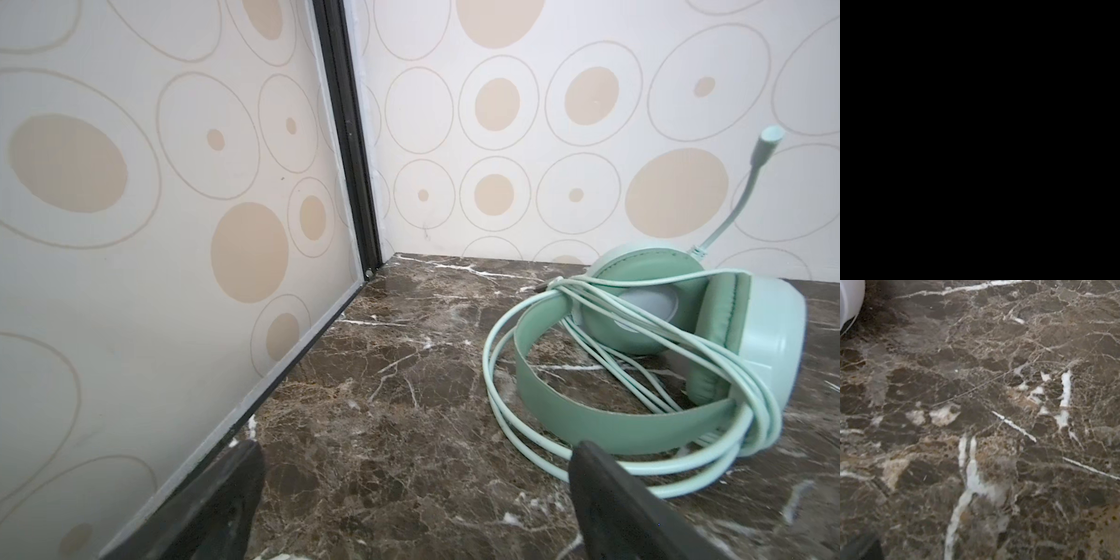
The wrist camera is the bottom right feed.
**Estimate, in the real 3D scene, the distance from the point at (882, 499) to the point at (1034, 404). I need it in cm.**
8.9

**Please report the distance between the lens and the point at (1034, 404). I need it in cm.**
20.4

**Would the point at (915, 545) be more than 9.4 cm from the camera in this shot?**
Yes

**dist the point at (890, 366) to the point at (1059, 281), in cm?**
13.7

**How far does the point at (915, 545) sit from the point at (1105, 353), in cm?**
15.0

**For this image, is the camera closer to the point at (986, 304) or not, when compared with the point at (882, 499)?**
No

**What is the depth value of the point at (890, 366), in cm?**
22.3

**What depth does the camera see the point at (1105, 353) at, in cm?**
21.9

